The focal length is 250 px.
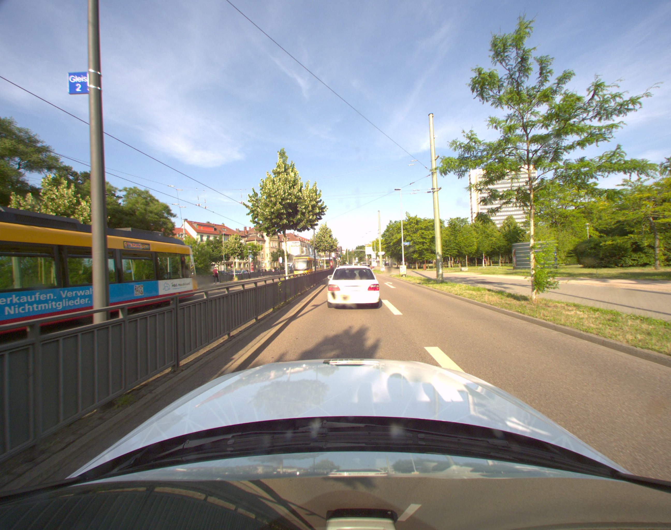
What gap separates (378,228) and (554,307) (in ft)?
135

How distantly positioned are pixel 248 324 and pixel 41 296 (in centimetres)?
619

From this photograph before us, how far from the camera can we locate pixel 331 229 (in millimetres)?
29937

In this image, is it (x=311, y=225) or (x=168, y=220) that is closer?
(x=311, y=225)

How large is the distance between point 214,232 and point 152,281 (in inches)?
2975

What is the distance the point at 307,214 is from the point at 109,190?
8.69m

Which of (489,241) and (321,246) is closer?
(321,246)

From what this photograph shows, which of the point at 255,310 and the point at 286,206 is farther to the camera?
the point at 286,206

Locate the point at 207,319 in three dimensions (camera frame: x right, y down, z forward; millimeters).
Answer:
(-2098, 879, 3968)

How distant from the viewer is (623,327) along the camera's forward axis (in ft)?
15.9

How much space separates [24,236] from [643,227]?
30725 mm

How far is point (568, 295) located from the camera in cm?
866

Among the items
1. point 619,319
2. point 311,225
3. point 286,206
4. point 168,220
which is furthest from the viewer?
point 168,220

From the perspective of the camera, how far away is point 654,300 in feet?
22.8

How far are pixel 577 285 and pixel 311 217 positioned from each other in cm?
1190

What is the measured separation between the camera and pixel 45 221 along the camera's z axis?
7.36 meters

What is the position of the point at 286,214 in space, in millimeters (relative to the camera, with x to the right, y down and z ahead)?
(-2347, -2105, 11017)

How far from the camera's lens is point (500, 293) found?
33.0 feet

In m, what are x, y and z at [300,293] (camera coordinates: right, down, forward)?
(-1.80, 1.35, 11.47)

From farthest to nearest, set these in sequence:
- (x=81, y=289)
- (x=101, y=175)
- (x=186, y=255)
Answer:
(x=186, y=255)
(x=81, y=289)
(x=101, y=175)

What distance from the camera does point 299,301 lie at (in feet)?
31.1

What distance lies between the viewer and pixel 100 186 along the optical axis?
96.3 inches

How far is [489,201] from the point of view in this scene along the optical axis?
9.35 metres
